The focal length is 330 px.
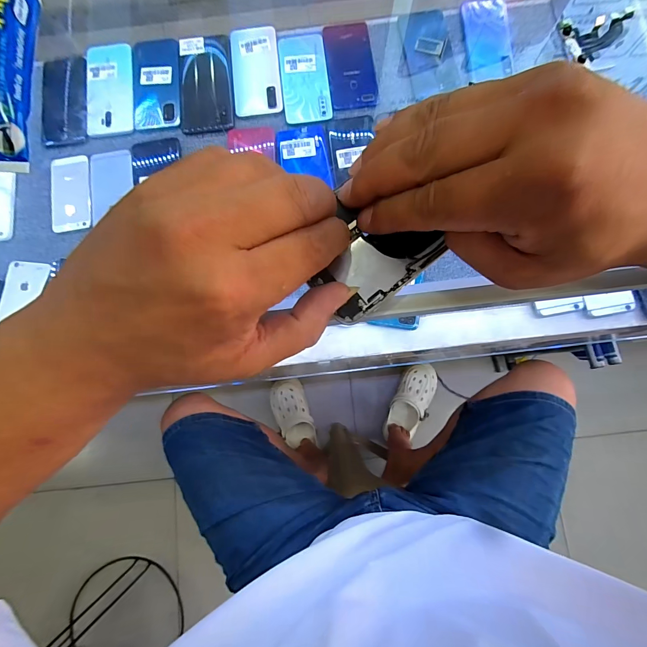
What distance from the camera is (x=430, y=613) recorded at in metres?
0.24

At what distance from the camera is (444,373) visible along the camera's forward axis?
3.611 feet

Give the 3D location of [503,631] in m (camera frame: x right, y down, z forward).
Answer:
(0.115, 0.197, 0.208)

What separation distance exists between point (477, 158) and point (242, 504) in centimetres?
55.9

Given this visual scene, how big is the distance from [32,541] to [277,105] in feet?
4.76

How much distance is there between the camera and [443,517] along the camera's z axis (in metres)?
0.37

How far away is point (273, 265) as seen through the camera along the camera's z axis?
13.1 cm

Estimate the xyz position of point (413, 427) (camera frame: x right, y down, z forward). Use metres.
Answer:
(0.282, 0.328, 1.033)

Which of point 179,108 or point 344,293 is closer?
point 344,293

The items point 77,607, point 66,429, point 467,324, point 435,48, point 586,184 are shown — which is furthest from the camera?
point 77,607

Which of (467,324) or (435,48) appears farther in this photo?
(435,48)

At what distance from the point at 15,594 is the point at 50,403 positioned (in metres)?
1.48

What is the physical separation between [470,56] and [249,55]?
13.79 inches

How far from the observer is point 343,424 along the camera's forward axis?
1.05 metres

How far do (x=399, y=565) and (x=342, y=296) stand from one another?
0.923ft

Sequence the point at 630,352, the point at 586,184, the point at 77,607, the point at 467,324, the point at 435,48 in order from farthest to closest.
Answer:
the point at 630,352, the point at 77,607, the point at 435,48, the point at 467,324, the point at 586,184

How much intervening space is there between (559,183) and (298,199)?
0.308 ft

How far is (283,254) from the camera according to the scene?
5.29 inches

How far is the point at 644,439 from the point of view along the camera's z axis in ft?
3.94

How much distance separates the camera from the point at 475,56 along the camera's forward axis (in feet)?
1.70

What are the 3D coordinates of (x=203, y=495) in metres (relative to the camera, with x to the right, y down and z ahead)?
(-0.191, 0.276, 0.528)

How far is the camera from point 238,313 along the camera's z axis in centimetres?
12.3

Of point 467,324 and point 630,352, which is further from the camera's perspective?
point 630,352
